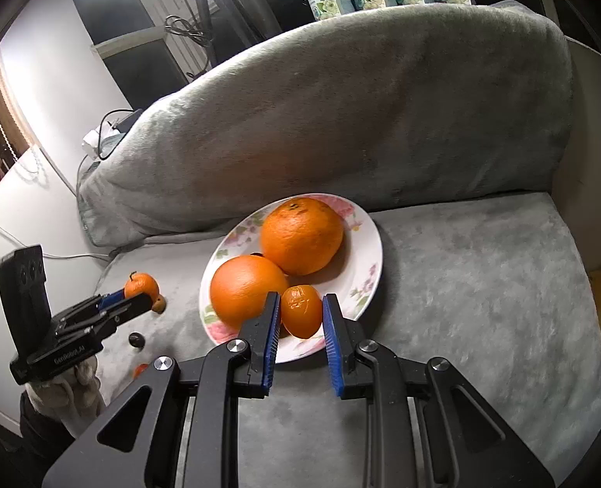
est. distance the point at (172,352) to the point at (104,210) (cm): 37.2
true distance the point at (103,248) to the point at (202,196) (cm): 42.6
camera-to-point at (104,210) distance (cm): 38.3
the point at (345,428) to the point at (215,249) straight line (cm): 26.8
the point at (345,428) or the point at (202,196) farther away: point at (202,196)
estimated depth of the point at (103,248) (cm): 45.1
